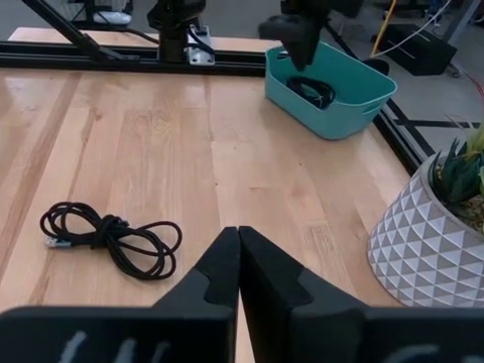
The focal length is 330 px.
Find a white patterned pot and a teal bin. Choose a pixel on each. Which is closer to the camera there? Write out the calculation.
White patterned pot: pixel (439, 268), depth ≈ 28.5 cm
Teal bin: pixel (365, 89), depth ≈ 55.5 cm
Depths: 28.5 < 55.5
Closer: white patterned pot
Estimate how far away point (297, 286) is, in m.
0.065
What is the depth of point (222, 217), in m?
0.399
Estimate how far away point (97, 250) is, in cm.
35.3
